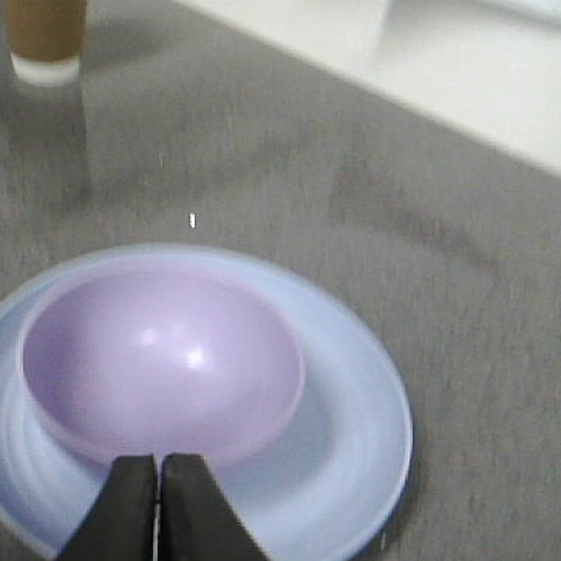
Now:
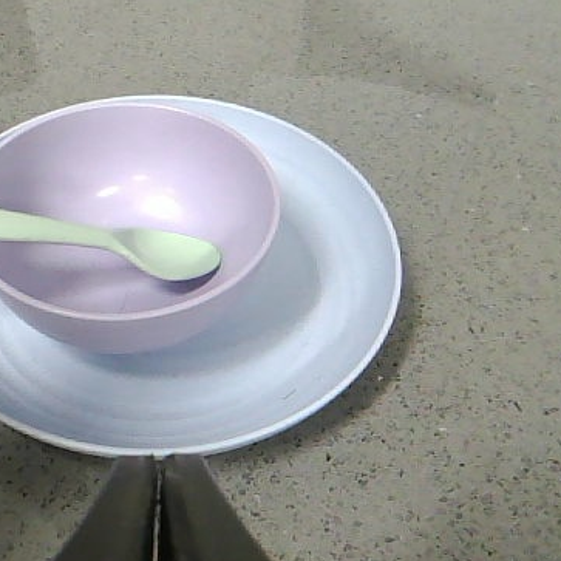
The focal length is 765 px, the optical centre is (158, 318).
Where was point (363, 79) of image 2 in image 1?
[389, 252]
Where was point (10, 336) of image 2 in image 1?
[43, 457]
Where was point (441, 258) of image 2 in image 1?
[448, 432]
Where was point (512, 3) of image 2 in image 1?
[530, 197]
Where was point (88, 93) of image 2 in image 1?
[138, 234]
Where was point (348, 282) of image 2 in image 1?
[361, 445]
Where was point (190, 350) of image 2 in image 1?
hidden
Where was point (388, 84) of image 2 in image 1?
[411, 259]
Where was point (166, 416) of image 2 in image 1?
hidden
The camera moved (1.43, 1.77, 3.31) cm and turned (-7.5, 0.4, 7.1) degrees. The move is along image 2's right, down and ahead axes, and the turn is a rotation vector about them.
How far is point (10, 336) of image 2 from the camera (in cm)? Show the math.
Match in image 1: (43, 457)
Lens distortion: small
Without the rotation = (43, 457) rotated by (7.5, -0.4, -7.1) degrees = (51, 369)
Shift in x = 51 - 10 = 41 px
Pixels from centre = 51 - 158 = -107 px
Depth = (focal length * move right - pixels from centre * move ahead) / shift = (765 * 1.43 - (-107) * 3.31) / 41 = (1093.95 - (-354.17)) / 41 = 1448.12 / 41 = 35.3 cm
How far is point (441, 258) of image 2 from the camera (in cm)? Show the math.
Match in image 1: (448, 432)
Lens distortion: small
Without the rotation = (448, 432) rotated by (7.5, -0.4, -7.1) degrees = (445, 295)
Shift in y = 295 - 258 = 37 px
Pixels from centre = 295 - 318 = -23 px
Depth = (focal length * move down - pixels from centre * move ahead) / shift = (765 * 1.77 - (-23) * 3.31) / 37 = (1354.05 - (-76.13)) / 37 = 1430.18 / 37 = 38.7 cm
